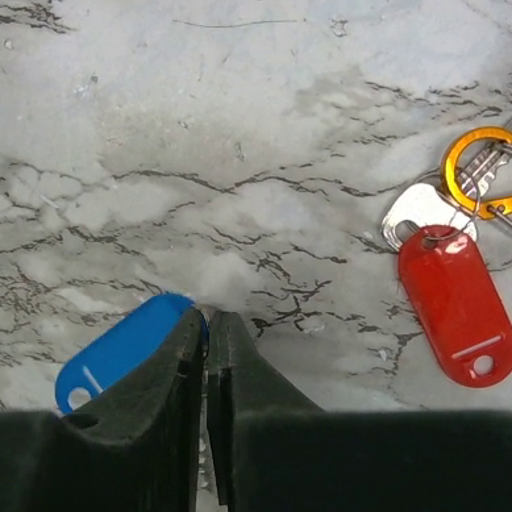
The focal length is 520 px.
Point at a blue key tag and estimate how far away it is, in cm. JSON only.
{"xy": [115, 357], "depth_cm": 15.4}
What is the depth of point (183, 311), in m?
0.154
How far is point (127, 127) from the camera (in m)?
0.155
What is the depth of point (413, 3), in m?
0.139
